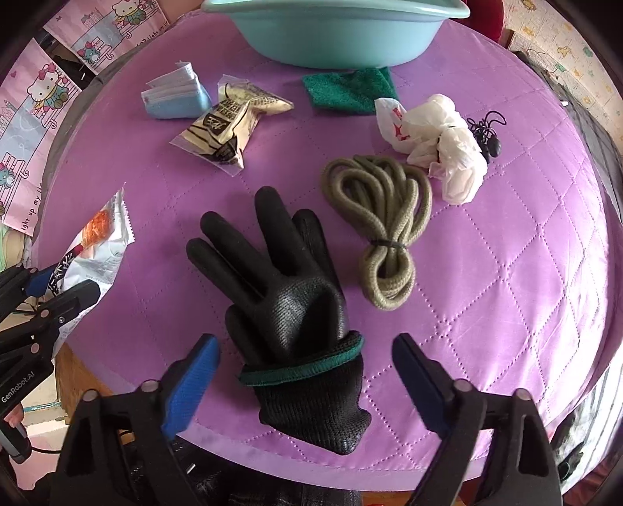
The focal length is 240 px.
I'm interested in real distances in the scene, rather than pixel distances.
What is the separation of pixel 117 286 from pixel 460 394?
23.8 cm

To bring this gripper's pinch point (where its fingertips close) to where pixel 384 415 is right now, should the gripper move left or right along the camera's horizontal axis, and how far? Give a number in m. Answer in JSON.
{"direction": "right", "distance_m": 0.046}

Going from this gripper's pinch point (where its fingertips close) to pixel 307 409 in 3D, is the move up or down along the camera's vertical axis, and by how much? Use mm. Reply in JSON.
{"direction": "down", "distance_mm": 24}

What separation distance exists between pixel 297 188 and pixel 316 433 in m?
0.143

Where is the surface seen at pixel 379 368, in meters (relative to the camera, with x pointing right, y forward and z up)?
(0.042, 0.127, -0.058)

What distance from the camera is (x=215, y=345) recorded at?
103mm

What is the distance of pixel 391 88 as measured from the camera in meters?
0.145

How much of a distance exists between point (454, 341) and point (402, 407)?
0.051 m

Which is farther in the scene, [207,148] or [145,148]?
[145,148]

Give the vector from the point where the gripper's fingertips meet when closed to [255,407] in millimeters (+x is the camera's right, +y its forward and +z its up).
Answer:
(-34, 3, -51)

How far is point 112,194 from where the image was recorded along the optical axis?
176 mm

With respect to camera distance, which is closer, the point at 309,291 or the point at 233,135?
the point at 309,291

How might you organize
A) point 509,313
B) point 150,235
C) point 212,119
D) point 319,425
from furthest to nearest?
point 150,235, point 212,119, point 509,313, point 319,425

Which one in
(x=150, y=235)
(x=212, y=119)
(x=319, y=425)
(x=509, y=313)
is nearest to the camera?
(x=319, y=425)

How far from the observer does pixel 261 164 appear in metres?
0.162

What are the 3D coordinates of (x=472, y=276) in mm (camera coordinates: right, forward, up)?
(104, 125, -4)

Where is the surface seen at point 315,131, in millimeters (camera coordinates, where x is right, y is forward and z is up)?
(6, 161, 106)

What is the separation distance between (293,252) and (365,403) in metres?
0.099

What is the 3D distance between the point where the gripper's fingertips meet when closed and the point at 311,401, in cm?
4.2

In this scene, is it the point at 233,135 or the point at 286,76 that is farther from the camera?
the point at 286,76

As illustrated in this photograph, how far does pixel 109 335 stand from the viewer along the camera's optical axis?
0.498 feet

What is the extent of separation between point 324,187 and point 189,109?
0.499 ft

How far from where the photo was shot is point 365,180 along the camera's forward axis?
0.125 m

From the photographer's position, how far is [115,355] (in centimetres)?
14.8

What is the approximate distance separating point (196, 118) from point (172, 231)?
0.118 meters

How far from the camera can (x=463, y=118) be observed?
14.7 cm

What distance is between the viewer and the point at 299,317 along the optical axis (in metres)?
0.101
